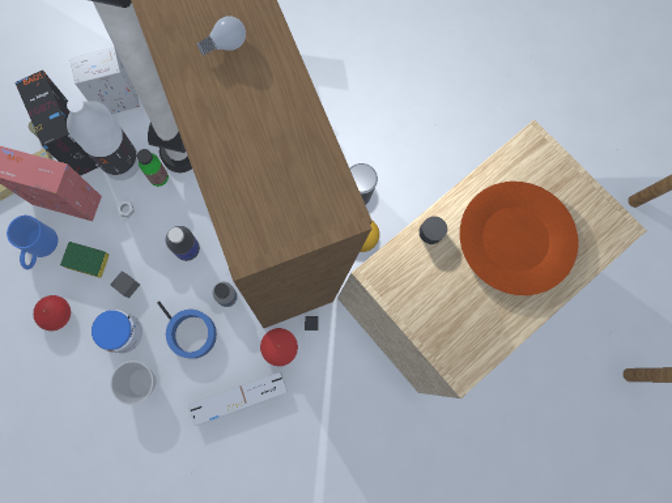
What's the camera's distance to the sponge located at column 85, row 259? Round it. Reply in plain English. The depth is 1.3 m.
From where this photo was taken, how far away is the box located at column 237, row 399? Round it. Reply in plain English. About 1.3 m from the camera.
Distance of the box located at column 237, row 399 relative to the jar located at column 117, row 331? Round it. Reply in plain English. I get 0.3 m.
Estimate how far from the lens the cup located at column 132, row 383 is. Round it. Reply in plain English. 1.3 m or so.
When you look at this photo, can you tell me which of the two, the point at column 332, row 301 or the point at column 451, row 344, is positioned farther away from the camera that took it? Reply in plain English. The point at column 332, row 301 is further away.
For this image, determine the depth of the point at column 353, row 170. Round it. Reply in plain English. Roughly 1.3 m.
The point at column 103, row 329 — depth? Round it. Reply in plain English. 1.2 m or so.
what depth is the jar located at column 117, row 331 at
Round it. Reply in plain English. That's 1.2 m.
